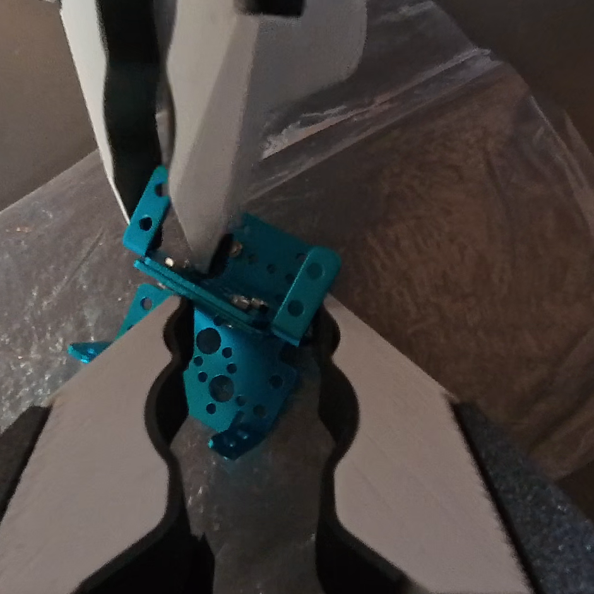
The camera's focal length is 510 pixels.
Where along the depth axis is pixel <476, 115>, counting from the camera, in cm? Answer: approx. 17.9 centimeters
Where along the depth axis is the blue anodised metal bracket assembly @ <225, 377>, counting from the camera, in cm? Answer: approx. 15.2 centimeters
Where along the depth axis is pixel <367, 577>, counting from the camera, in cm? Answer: approx. 6.7 centimeters
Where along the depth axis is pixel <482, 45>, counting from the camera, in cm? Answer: approx. 18.9 centimeters
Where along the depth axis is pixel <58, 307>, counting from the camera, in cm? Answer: approx. 17.2 centimeters
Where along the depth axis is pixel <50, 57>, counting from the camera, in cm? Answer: approx. 21.5 centimeters
